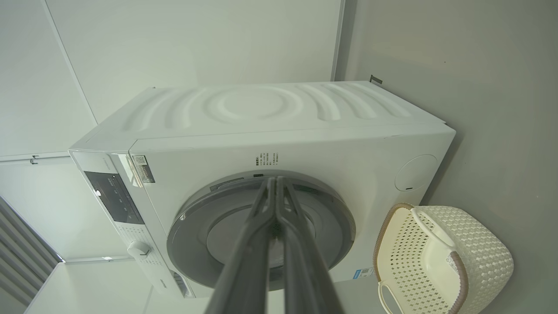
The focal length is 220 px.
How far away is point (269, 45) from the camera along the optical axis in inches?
33.92

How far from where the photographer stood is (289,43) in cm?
86.5

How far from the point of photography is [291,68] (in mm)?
894

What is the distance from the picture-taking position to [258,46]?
2.805 ft

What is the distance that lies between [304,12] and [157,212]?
2.756 ft

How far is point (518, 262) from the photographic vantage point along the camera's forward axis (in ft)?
1.132

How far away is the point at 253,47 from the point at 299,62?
191 mm

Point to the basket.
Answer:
(436, 262)

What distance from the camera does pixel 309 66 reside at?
902 millimetres

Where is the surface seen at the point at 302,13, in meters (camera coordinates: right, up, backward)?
(0.096, 0.549, -0.817)

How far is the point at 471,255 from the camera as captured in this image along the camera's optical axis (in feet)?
1.086

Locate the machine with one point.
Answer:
(348, 143)

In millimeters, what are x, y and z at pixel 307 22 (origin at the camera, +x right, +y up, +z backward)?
(113, 521, -828)

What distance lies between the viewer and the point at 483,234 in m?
0.362
